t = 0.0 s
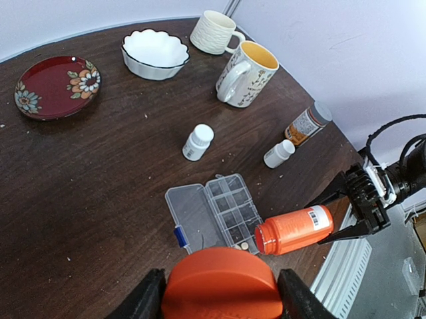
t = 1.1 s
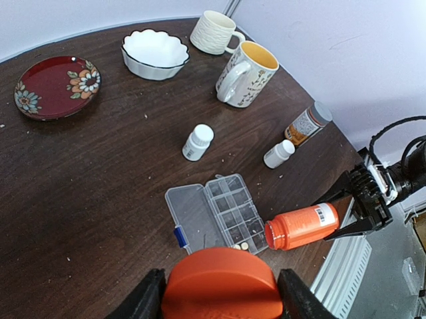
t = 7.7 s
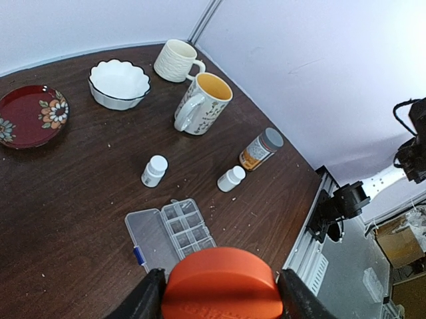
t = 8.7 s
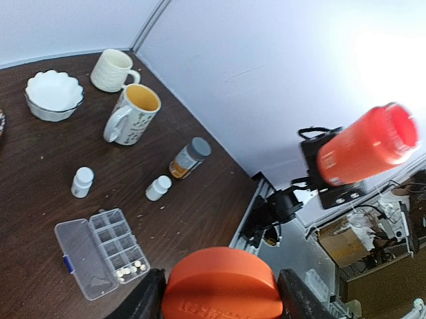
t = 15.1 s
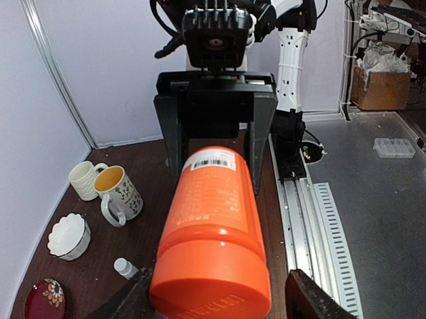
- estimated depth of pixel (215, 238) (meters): 0.084
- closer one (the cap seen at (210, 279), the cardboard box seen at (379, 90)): cap
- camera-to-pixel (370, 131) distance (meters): 0.614
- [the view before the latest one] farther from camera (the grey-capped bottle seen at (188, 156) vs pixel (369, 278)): pixel (369, 278)
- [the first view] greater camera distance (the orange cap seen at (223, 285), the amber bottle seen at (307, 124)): amber bottle
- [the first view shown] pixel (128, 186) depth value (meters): 0.294
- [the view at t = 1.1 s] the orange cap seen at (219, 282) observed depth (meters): 0.074
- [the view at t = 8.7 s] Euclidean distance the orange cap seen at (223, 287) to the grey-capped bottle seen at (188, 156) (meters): 0.431
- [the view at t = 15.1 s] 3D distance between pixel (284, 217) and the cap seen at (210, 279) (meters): 0.430
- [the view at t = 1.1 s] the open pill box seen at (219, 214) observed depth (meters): 0.321
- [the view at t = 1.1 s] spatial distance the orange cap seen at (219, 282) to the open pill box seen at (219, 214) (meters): 0.248
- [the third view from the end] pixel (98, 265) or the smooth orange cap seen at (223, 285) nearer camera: smooth orange cap seen at (223, 285)
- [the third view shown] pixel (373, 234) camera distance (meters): 0.737
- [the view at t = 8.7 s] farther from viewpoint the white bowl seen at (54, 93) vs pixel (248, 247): pixel (248, 247)
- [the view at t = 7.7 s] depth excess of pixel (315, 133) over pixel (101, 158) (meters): 0.369
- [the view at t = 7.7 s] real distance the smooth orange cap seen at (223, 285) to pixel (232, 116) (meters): 0.589
